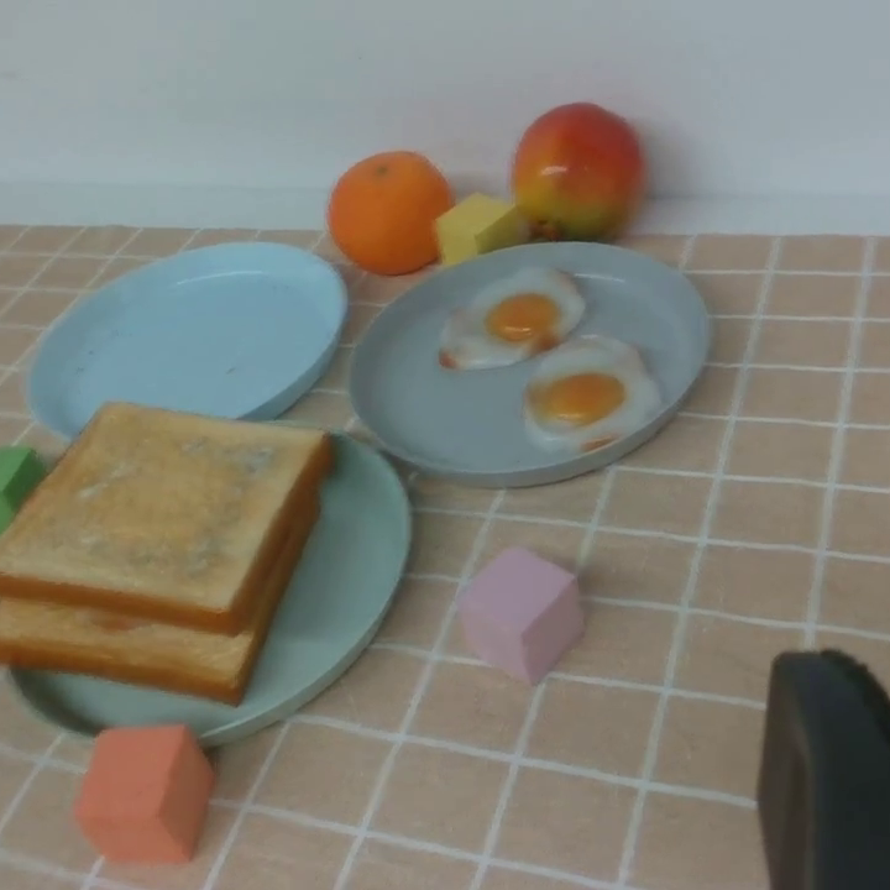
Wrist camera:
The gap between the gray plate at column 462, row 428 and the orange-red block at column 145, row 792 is 16.7cm.
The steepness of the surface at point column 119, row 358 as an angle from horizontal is 2°.
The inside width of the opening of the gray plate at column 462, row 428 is 17.2cm.
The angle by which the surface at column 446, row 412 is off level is 0°.
